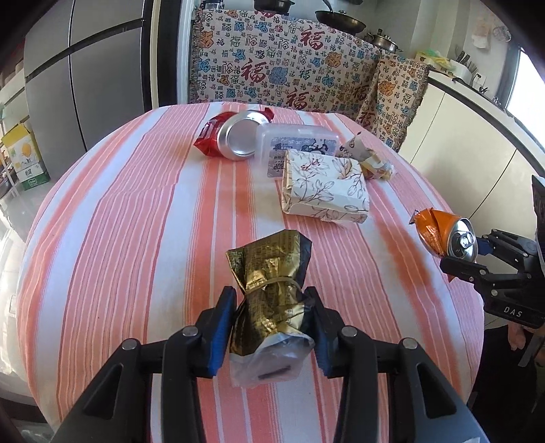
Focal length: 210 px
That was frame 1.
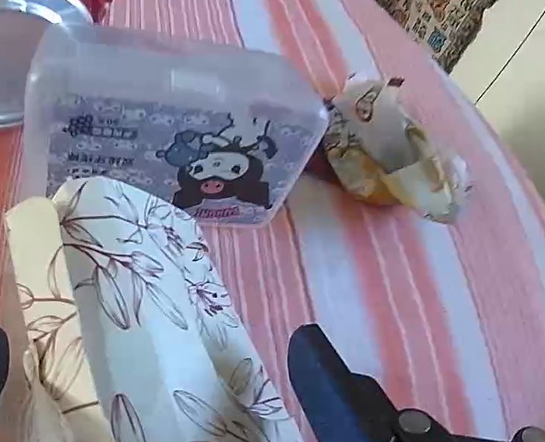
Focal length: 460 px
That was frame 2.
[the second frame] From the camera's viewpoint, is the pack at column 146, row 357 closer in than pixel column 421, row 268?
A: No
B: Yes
B
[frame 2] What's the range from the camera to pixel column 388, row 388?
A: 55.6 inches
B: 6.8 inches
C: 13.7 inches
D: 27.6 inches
B
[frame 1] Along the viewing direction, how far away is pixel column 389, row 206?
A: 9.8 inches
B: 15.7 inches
A
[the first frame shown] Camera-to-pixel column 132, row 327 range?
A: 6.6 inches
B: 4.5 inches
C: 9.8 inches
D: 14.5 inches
B
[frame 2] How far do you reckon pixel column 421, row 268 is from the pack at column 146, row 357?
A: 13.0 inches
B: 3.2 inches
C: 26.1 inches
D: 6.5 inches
D
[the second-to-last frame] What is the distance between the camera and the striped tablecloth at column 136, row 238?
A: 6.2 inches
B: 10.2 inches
A
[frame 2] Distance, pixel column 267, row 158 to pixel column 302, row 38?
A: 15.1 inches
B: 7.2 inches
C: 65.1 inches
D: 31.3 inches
B
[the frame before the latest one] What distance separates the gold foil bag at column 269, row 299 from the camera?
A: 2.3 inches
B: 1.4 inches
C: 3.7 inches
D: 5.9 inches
C
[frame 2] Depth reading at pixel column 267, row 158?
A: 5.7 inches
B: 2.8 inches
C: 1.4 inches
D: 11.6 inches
A
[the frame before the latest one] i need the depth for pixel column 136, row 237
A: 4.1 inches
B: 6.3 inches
B
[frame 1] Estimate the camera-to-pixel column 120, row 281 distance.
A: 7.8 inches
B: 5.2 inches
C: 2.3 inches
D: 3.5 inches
B
